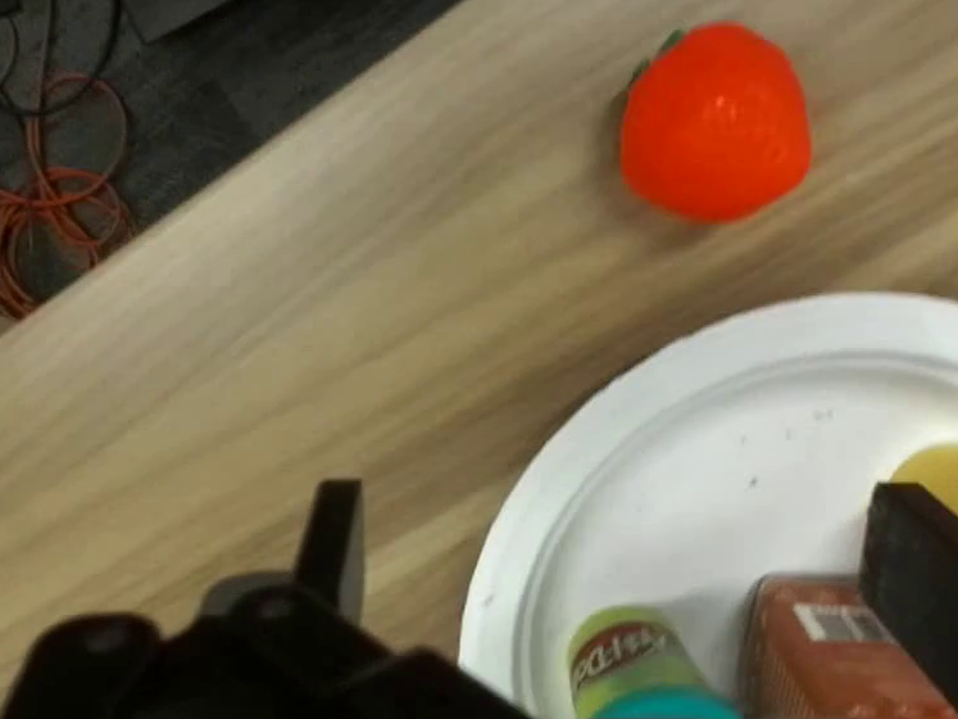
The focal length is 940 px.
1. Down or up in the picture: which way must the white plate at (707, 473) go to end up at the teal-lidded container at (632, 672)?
down
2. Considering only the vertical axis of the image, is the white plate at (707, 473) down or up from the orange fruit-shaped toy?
down
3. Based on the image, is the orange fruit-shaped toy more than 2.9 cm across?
Yes
